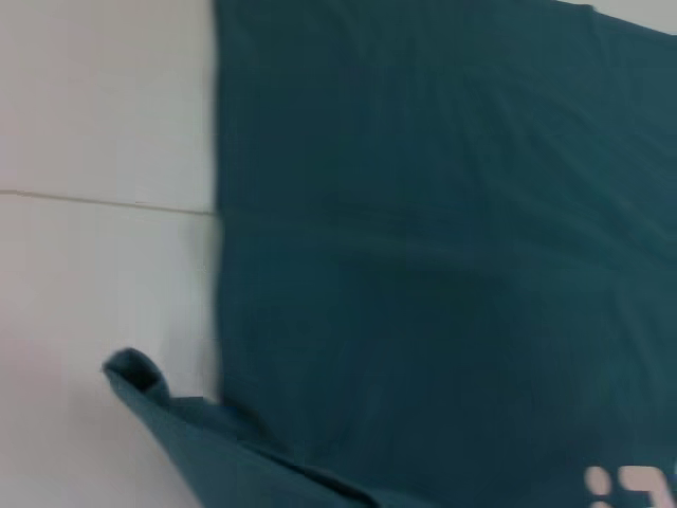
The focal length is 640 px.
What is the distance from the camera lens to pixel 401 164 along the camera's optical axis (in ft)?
1.336

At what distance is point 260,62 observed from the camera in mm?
420

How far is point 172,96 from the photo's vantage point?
375 mm

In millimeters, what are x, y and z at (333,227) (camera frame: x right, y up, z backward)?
(1, 17, -354)

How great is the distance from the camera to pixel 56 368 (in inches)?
10.20

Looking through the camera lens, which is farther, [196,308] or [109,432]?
[196,308]

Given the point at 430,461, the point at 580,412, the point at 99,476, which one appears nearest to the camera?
the point at 99,476

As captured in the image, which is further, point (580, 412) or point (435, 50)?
point (435, 50)

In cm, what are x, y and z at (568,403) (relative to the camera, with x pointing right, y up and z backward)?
(12.3, -7.6, -33.8)

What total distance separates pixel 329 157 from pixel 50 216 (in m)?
0.162

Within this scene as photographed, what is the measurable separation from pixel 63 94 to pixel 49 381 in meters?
0.167

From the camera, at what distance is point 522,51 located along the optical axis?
0.551 metres

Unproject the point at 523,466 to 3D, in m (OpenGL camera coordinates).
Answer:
(0.089, -0.097, -0.302)

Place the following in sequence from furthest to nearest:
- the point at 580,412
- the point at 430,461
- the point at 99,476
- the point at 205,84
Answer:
the point at 205,84 → the point at 580,412 → the point at 430,461 → the point at 99,476

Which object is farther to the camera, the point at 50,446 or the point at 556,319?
the point at 556,319

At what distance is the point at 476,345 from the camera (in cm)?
33.9

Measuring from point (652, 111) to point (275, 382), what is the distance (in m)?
0.454

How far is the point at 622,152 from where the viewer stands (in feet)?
1.670

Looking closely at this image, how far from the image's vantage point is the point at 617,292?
405 millimetres

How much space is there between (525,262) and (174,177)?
0.695 ft

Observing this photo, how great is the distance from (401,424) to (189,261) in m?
0.126

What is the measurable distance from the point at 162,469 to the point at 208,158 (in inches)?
6.83

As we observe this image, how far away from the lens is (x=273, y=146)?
0.377m
